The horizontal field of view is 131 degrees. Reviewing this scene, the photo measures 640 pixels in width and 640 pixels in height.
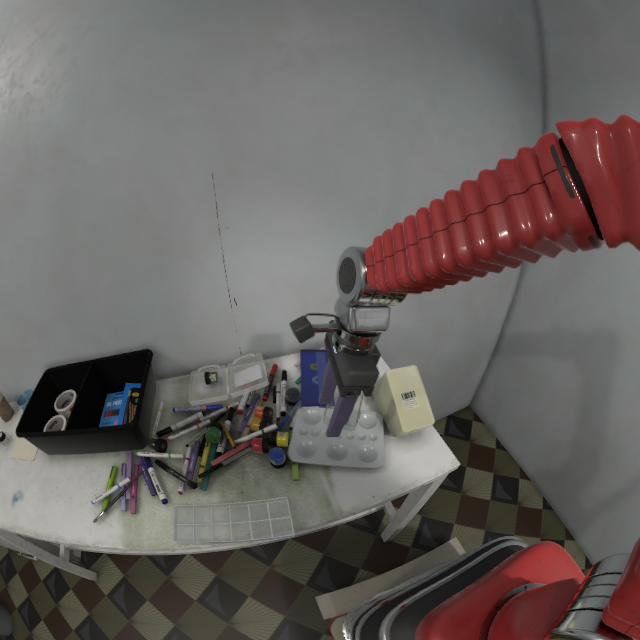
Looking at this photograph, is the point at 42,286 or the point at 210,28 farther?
the point at 42,286

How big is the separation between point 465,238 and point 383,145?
591 millimetres

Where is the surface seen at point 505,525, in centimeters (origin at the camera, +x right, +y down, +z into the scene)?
(89.4, 99.0, 87.4)

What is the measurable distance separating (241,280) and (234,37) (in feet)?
2.028

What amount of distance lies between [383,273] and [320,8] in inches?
27.80

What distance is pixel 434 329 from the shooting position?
1.040 m

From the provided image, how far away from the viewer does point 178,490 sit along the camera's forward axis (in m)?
0.462

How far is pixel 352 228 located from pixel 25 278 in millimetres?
946

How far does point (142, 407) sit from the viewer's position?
0.559m

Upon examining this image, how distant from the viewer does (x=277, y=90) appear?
475 millimetres

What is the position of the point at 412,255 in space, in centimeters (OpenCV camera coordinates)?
(8.2, -5.7, 23.4)

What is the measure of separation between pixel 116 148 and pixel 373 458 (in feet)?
2.945

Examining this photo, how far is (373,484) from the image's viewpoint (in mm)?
500

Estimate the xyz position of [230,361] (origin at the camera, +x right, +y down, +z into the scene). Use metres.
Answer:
(-0.273, 0.127, 0.817)

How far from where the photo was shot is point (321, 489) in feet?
1.625

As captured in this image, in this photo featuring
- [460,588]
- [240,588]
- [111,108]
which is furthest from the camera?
[240,588]

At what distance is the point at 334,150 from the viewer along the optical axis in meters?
0.592

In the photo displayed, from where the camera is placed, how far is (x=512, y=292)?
1.113 metres

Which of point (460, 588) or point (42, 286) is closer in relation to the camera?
point (460, 588)

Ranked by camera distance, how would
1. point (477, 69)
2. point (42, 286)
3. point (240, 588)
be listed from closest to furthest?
point (42, 286)
point (477, 69)
point (240, 588)

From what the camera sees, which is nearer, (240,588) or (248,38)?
(248,38)

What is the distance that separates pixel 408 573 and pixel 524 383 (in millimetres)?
1026

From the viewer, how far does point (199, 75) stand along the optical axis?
40.1 cm
